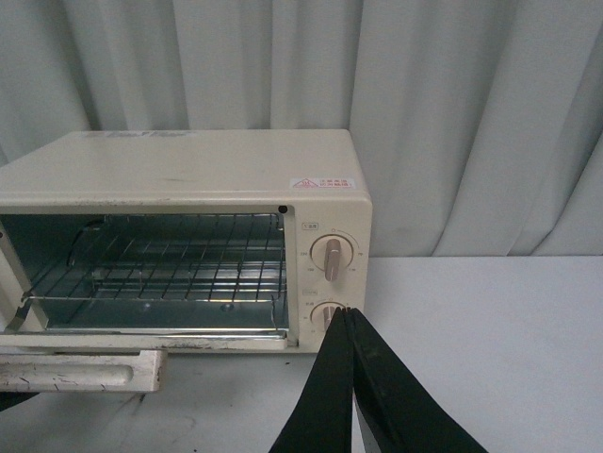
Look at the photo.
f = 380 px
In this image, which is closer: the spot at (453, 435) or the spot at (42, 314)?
spot at (453, 435)
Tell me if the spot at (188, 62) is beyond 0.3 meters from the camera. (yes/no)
Yes.
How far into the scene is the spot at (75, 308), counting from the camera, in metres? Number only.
0.43
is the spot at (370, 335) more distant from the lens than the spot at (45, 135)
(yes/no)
No.
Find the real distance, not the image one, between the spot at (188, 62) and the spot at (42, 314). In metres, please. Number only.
0.31
